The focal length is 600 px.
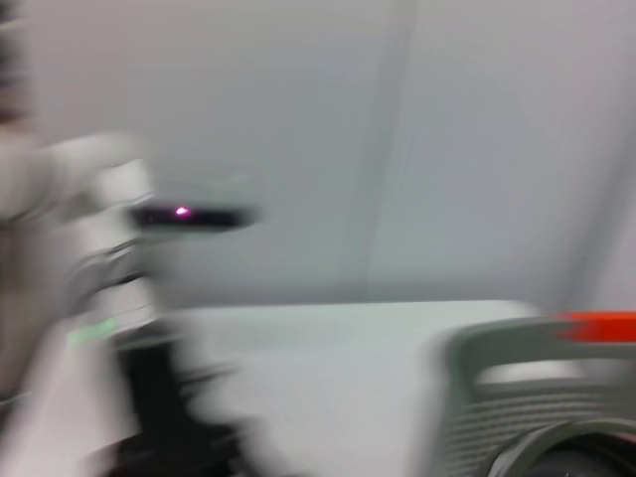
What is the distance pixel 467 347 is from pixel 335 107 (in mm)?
380

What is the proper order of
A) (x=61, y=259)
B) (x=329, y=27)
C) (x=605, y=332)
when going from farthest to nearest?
1. (x=61, y=259)
2. (x=329, y=27)
3. (x=605, y=332)

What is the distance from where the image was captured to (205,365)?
0.68 metres

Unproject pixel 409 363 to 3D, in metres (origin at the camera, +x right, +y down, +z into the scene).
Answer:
(0.100, 0.144, 0.704)

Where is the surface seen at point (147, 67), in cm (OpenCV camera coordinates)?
(-19.9, -19.5, 68.3)

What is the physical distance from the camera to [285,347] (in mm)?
713

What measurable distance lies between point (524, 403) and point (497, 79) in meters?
0.40

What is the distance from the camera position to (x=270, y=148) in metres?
0.74

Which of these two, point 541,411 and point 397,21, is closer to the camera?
point 541,411

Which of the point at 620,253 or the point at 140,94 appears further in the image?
the point at 620,253

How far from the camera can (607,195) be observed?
31.98 inches

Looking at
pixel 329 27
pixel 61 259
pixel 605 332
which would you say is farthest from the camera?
pixel 61 259

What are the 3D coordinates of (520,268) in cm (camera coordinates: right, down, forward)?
(28.0, 4.1, 86.5)

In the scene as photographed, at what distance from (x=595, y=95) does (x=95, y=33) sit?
58.8cm

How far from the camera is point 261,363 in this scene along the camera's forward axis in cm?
68.7

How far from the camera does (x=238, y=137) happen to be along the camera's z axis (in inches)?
28.85

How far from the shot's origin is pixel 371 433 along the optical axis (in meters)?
0.61

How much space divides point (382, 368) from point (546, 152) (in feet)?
1.15

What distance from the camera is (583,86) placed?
28.93 inches

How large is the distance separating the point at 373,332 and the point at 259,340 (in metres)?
0.14

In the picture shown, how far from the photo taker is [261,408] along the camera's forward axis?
2.067ft

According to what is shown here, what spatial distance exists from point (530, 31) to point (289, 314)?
1.449 ft

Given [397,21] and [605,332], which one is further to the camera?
[397,21]
